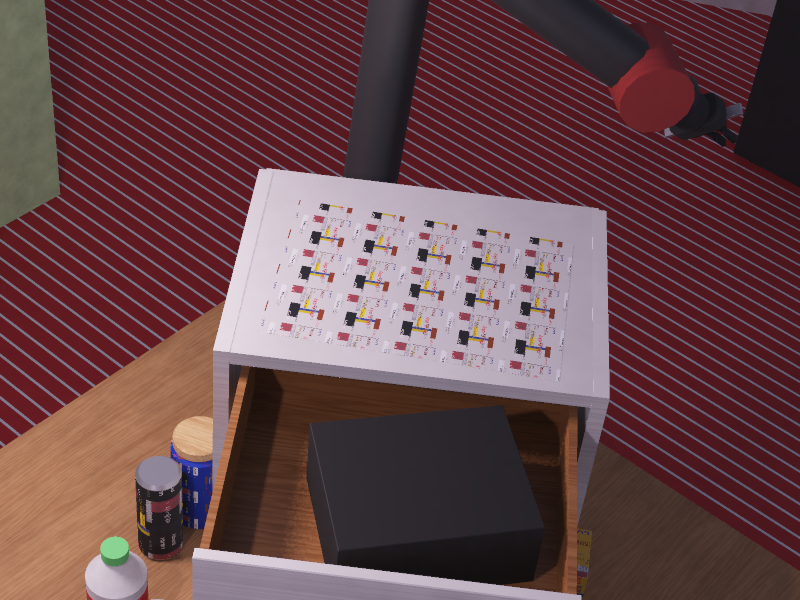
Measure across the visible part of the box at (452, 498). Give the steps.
Actual span ≈ 20.4 cm
Opposite edges: (314, 512), (532, 491)
Span in pixels = √((532 - 314)² + (512 - 491)²) = 219 px
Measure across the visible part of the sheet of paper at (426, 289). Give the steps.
Actual span ≈ 29.6 cm
Opposite edges: (279, 265), (565, 312)
Span in pixels = √((565 - 279)² + (312 - 265)²) = 290 px
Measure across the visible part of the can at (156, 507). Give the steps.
Actual span ≈ 5.1 cm
Opposite edges: (137, 508), (182, 507)
Span in pixels = √((182 - 137)² + (508 - 507)²) = 45 px
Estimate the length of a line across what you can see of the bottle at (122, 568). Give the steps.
Actual span ≈ 6.3 cm
Opposite edges: (87, 568), (146, 568)
Span in pixels = 146 - 87 = 59 px
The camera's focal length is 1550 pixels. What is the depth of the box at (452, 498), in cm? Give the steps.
Depth = focal length × actual span / span in pixels = 1550 × 20.4 / 219 = 144.4 cm
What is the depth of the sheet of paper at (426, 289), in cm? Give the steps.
Depth = focal length × actual span / span in pixels = 1550 × 29.6 / 290 = 158.2 cm
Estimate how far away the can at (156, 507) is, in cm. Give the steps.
Depth = focal length × actual span / span in pixels = 1550 × 5.1 / 45 = 175.7 cm
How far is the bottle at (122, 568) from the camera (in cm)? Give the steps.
Depth = focal length × actual span / span in pixels = 1550 × 6.3 / 59 = 165.5 cm
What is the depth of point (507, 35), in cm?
445.0
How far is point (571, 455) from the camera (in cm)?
147.2
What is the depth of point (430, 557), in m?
1.39
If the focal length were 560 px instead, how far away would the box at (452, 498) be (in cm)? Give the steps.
Depth = focal length × actual span / span in pixels = 560 × 20.4 / 219 = 52.2 cm
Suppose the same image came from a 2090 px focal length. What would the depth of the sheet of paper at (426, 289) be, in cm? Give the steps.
Depth = focal length × actual span / span in pixels = 2090 × 29.6 / 290 = 213.3 cm
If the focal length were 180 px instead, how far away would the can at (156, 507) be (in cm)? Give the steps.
Depth = focal length × actual span / span in pixels = 180 × 5.1 / 45 = 20.4 cm
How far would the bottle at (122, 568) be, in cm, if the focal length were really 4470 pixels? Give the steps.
Depth = focal length × actual span / span in pixels = 4470 × 6.3 / 59 = 477.3 cm
